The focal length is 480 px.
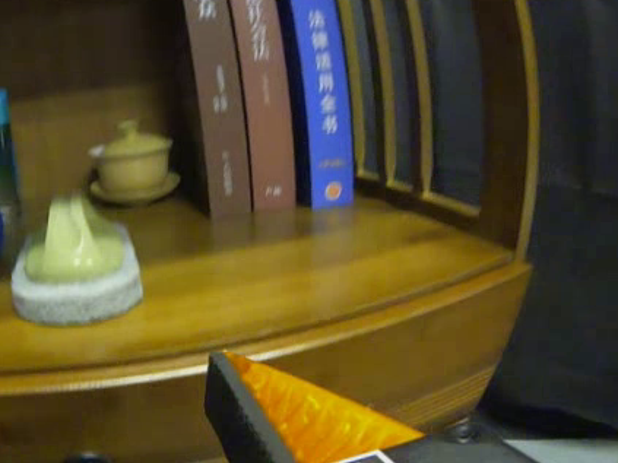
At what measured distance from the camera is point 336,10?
14.82 inches

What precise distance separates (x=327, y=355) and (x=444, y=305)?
7.1cm

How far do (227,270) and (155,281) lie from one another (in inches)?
1.75

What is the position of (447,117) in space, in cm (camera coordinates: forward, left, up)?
(88.7, -28.7, 23.0)

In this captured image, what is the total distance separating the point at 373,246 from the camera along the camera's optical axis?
12.74 inches

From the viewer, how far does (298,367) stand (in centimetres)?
21.8

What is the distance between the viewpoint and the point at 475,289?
0.858 feet

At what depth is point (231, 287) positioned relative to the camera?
0.891 ft

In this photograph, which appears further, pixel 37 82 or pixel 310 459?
pixel 37 82

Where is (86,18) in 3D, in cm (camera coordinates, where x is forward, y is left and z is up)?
(42.2, 22.0, 26.4)

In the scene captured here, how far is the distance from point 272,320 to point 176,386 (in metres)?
0.062

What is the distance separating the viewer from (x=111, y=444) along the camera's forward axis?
189 mm

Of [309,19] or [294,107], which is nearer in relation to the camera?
[309,19]

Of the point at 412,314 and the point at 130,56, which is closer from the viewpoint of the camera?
the point at 412,314

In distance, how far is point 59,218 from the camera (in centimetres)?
23.6

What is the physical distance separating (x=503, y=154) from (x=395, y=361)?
0.492 feet

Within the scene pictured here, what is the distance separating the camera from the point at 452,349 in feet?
0.871
